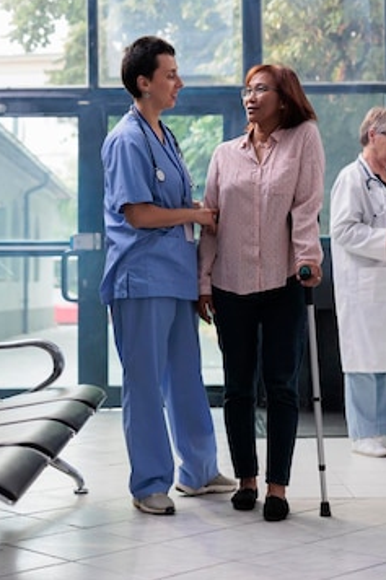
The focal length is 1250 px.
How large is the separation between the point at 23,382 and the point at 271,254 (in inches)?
135

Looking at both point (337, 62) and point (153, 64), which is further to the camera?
point (337, 62)

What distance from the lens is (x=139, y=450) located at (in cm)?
386

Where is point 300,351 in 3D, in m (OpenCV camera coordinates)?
(0.33, 0.19, 3.87)

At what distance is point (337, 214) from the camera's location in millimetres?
5132

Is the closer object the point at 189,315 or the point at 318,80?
the point at 189,315

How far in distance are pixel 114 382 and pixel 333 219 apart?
2.19 m

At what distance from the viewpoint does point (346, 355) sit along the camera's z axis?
5114 millimetres

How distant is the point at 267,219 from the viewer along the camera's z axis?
380cm

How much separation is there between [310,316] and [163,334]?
0.46 m

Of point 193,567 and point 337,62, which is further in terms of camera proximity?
point 337,62

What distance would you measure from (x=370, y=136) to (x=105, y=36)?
231 cm

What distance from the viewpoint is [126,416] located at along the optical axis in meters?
3.85

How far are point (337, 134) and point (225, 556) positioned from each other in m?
4.02

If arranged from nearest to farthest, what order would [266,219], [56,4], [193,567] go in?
[193,567], [266,219], [56,4]

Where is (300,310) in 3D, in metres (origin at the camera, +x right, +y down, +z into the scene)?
(0.33, 0.06, 3.83)

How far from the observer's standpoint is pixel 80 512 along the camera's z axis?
3.94 meters

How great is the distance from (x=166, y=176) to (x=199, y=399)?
72 centimetres

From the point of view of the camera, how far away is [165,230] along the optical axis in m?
3.85

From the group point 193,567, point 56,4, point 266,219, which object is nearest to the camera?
point 193,567

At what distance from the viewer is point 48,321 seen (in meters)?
6.97

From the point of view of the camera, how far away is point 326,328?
668 cm

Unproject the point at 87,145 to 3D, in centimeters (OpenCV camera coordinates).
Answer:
(-59, -80, 692)
